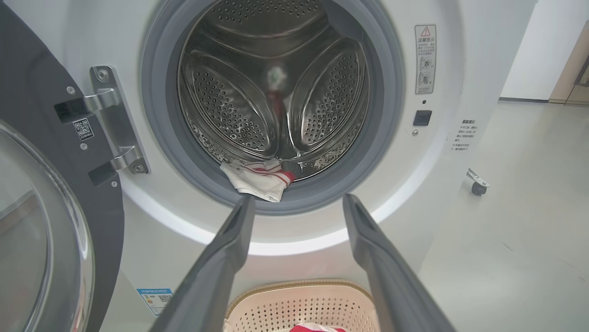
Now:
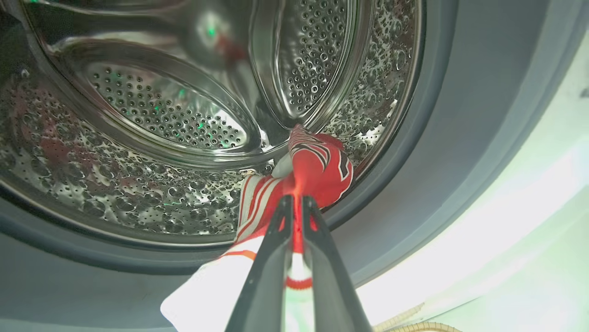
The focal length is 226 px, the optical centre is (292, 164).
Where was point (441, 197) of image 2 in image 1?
[358, 155]
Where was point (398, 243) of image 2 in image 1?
[337, 177]
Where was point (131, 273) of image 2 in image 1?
[206, 156]
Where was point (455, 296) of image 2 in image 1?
hidden
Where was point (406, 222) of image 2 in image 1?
[343, 169]
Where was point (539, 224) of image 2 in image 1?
[404, 190]
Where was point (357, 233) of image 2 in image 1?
[321, 178]
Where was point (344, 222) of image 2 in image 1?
[316, 175]
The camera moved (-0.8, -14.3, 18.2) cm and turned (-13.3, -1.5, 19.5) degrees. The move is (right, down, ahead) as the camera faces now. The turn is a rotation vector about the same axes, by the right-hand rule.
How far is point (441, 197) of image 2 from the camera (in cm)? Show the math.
In image 1: (358, 155)
Lens distortion: small
Corrected for the turn = (358, 155) rotated by (13.3, 1.5, -19.5) degrees = (351, 77)
Disparity in y = 77 − 197 = -120 px
Pixels from centre = 77 − 164 = -87 px
Depth = (focal length × move down − pixels from centre × move ahead) ÷ disparity = (226 × (-14.3) − (-87) × 18.2) ÷ (-120) = (-3231.8 − (-1583.4)) ÷ (-120) = -1648.4 ÷ (-120) = 13.7 cm
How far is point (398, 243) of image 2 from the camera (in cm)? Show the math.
In image 1: (337, 177)
Lens distortion: small
Corrected for the turn = (337, 177) rotated by (13.3, 1.5, -19.5) degrees = (337, 108)
Disparity in y = 108 − 243 = -135 px
Pixels from centre = 108 − 164 = -56 px
Depth = (focal length × move down − pixels from centre × move ahead) ÷ disparity = (226 × (-14.3) − (-56) × 18.2) ÷ (-135) = (-3231.8 − (-1019.2)) ÷ (-135) = -2212.6 ÷ (-135) = 16.4 cm
